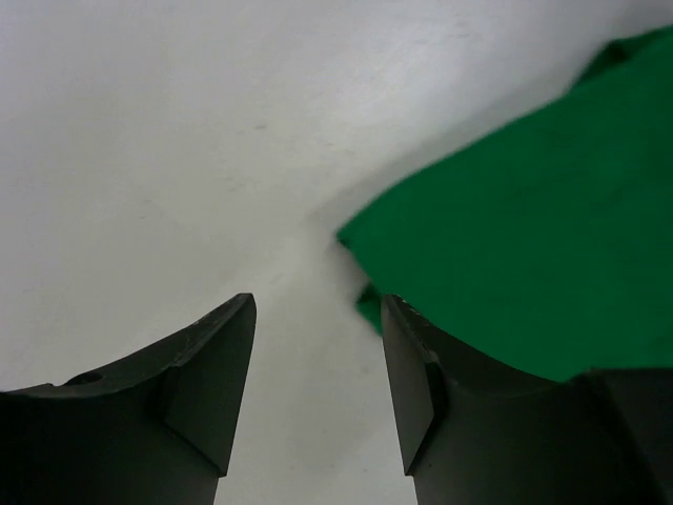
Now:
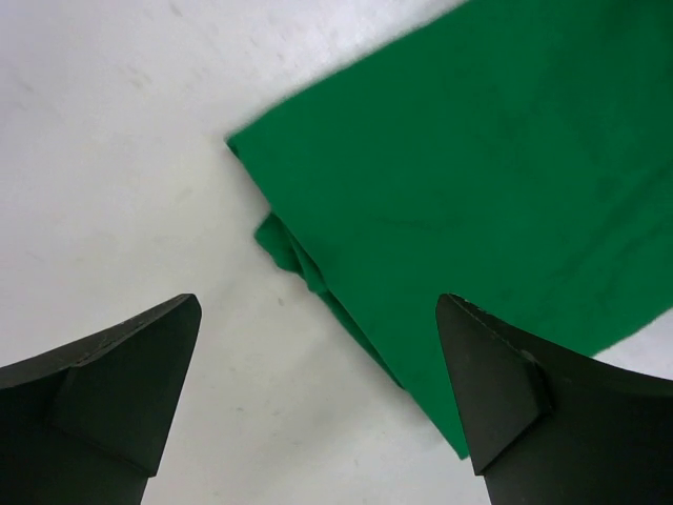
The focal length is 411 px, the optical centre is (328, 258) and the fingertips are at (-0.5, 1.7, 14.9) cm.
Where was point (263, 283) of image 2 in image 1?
[356, 347]
